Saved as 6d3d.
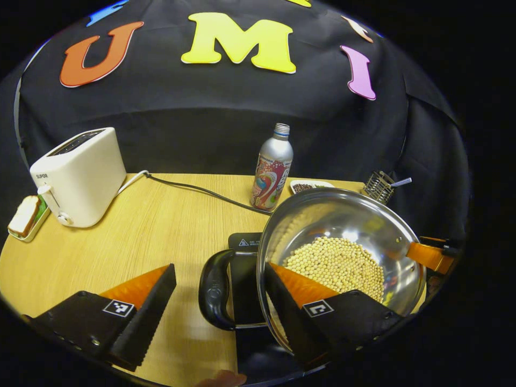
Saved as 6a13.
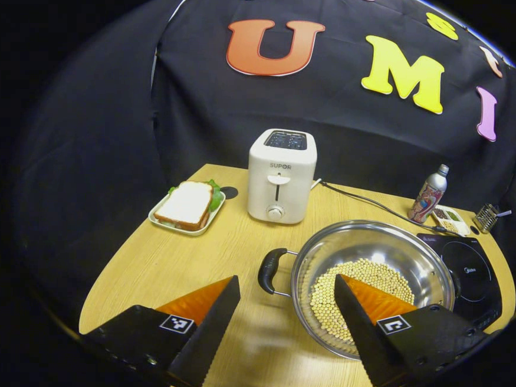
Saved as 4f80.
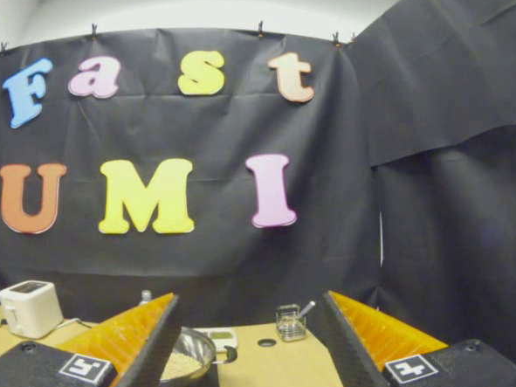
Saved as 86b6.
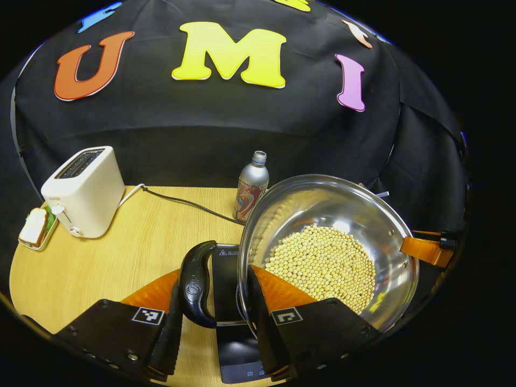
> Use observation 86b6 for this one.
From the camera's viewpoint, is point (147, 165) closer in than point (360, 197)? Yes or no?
no
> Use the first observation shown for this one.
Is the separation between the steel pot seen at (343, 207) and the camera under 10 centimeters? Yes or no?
no
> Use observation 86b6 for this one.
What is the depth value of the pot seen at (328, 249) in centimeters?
21
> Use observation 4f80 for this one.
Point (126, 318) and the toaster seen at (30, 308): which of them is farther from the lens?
toaster seen at (30, 308)
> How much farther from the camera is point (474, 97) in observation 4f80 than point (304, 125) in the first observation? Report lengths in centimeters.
8
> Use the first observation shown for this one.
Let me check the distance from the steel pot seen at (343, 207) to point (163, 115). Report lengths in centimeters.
51
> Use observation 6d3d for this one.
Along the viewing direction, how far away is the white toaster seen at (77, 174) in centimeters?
16
